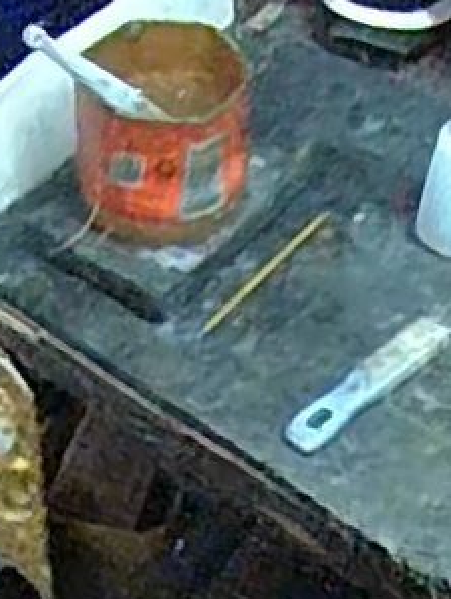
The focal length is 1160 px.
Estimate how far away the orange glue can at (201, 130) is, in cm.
54.8
